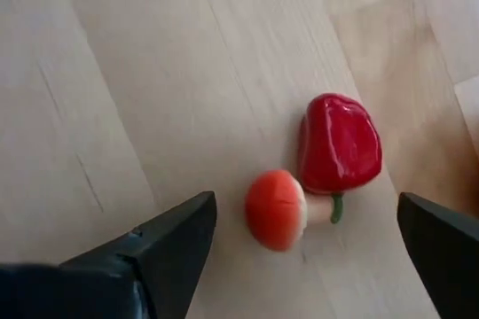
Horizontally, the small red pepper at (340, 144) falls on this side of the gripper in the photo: right
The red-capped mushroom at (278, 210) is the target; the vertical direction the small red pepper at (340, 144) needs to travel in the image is down.
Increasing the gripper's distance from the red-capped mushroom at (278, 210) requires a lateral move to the right.
